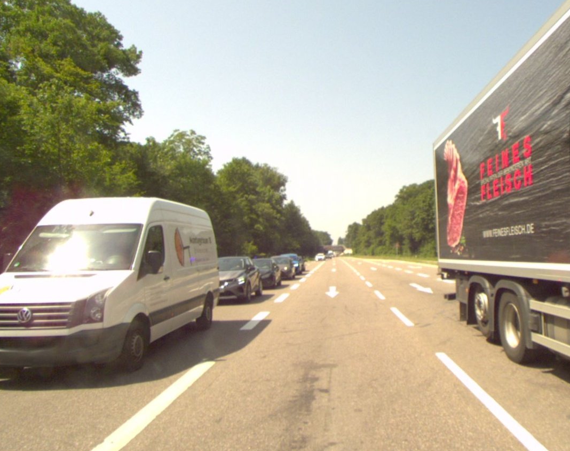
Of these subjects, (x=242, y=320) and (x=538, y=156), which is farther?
(x=242, y=320)

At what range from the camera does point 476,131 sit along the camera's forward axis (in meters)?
7.04

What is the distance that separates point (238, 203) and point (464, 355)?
2040 inches

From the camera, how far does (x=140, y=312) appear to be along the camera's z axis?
23.1ft

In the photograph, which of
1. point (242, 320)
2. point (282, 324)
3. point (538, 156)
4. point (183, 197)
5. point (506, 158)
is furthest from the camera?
point (183, 197)

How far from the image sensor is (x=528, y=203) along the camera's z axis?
203 inches

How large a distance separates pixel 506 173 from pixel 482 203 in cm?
101

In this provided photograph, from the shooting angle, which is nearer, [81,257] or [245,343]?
[81,257]

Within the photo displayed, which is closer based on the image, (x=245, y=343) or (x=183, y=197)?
(x=245, y=343)

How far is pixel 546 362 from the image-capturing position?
5.23 metres

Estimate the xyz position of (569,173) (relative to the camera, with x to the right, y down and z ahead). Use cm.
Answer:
(266, -48, 429)

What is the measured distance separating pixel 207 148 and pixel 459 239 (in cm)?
6888

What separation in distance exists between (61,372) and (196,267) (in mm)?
4088

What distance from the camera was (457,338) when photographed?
8.53 metres

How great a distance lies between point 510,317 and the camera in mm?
6133

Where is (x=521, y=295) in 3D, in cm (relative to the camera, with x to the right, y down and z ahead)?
(296, 87, 572)

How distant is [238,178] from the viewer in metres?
68.6

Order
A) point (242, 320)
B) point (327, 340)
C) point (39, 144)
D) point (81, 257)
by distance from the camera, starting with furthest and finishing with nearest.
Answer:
point (39, 144) > point (242, 320) > point (327, 340) > point (81, 257)

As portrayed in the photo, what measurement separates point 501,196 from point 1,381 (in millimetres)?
7031

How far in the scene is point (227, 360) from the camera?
781cm

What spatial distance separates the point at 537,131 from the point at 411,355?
3.97 meters

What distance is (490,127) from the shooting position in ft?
21.3

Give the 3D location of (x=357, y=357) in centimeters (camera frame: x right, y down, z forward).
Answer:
(120, 210, 758)
